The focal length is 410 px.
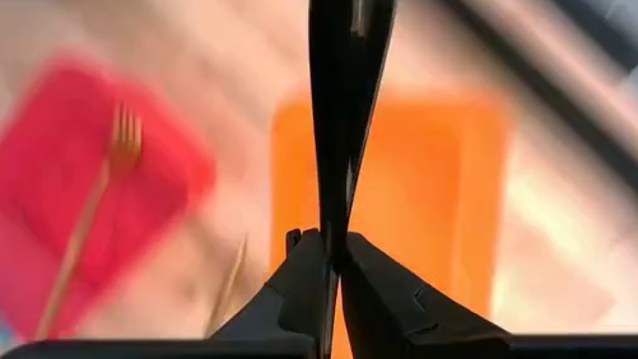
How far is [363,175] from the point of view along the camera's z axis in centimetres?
29.9

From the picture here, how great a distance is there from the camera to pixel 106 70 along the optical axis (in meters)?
0.318

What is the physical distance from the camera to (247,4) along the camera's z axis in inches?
11.67

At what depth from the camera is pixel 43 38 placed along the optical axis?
322mm

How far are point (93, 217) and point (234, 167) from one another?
0.132 meters

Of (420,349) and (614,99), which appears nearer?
(420,349)

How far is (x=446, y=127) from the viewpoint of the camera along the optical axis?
0.942ft

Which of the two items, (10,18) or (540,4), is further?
(10,18)

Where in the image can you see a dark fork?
(349, 78)

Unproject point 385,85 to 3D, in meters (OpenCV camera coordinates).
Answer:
(0.045, -0.065, 0.290)

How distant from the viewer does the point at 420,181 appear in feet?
0.966

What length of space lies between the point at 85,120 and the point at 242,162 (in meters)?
0.130

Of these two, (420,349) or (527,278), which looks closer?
(420,349)

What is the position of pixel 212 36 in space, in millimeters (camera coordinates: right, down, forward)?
(-79, -105, 303)

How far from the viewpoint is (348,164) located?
0.311ft

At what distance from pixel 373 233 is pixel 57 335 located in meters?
0.238

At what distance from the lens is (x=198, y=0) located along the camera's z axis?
301 mm

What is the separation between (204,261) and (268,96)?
0.457ft
